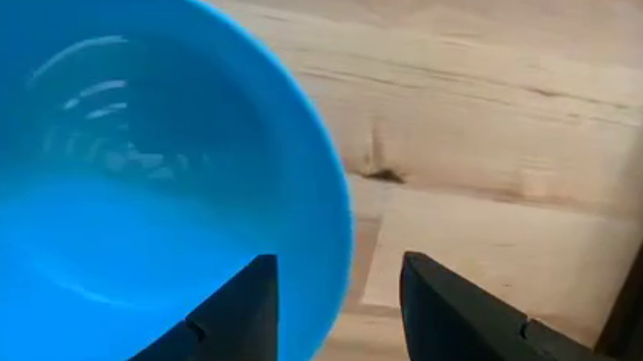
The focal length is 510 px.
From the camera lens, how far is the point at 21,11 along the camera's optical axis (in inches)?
4.98

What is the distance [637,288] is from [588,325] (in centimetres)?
2.2

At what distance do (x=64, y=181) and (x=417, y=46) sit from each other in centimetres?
11.3

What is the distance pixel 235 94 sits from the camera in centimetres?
14.7

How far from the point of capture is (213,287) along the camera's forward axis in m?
0.17

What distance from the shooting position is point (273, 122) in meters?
0.15

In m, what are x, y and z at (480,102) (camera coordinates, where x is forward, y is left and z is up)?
(0.155, -0.047, 0.023)

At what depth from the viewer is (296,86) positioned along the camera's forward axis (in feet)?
0.47

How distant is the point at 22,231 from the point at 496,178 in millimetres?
151

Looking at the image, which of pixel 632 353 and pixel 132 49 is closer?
pixel 132 49

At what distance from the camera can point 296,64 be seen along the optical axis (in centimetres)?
14.7

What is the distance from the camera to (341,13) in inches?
5.63

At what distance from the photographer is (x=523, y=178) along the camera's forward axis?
0.542 ft

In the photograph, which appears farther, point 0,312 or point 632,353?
point 632,353

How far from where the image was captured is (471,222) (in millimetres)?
170

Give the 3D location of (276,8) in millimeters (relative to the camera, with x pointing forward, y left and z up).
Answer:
(141, 13, 47)

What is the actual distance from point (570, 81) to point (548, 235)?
5.1cm

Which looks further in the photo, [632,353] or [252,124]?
[632,353]

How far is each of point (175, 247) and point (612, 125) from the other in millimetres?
142

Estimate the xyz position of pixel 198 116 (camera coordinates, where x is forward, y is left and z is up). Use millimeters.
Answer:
(149, 36, 19)

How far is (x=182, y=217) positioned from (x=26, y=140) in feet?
0.17
